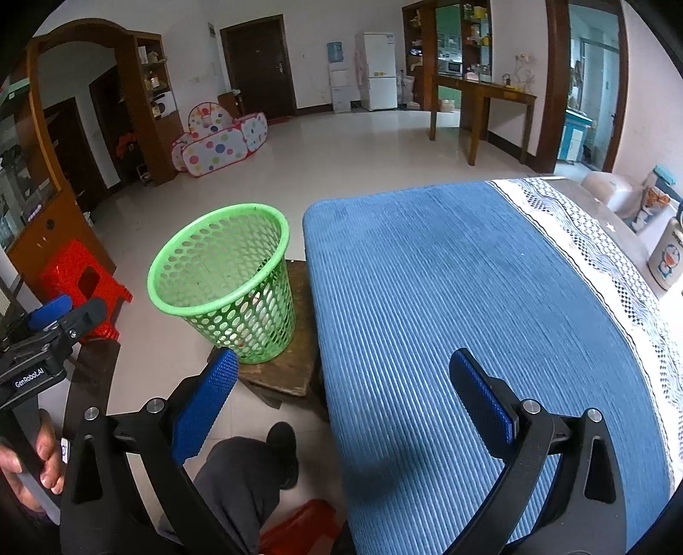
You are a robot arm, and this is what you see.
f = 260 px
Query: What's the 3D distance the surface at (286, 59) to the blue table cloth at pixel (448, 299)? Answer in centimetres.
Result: 478
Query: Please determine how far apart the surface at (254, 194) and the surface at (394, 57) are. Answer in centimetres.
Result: 343
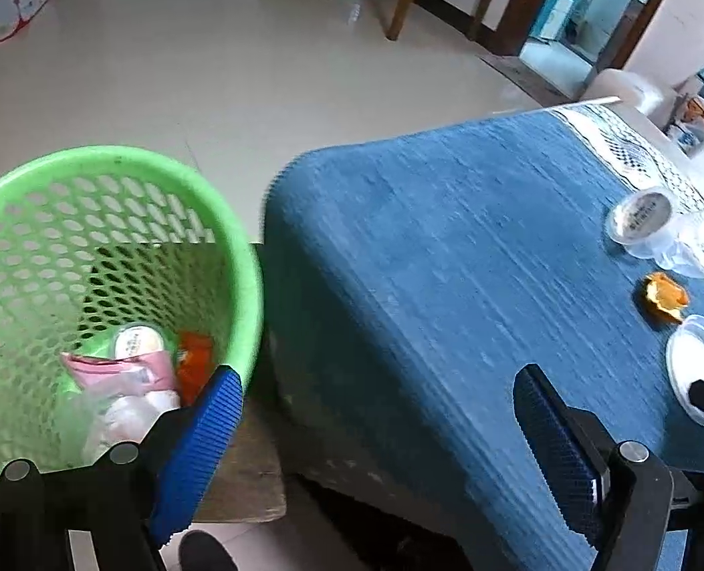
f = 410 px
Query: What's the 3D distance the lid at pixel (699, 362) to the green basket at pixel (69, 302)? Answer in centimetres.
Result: 58
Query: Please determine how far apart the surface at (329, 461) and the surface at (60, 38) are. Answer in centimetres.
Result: 242
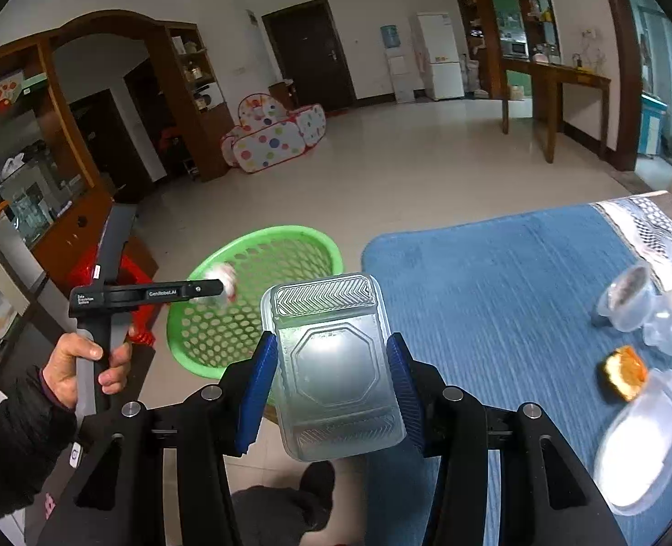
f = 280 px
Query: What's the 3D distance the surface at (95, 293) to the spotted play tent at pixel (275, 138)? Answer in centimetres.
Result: 275
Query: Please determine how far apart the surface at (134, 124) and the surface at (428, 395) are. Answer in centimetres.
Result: 490
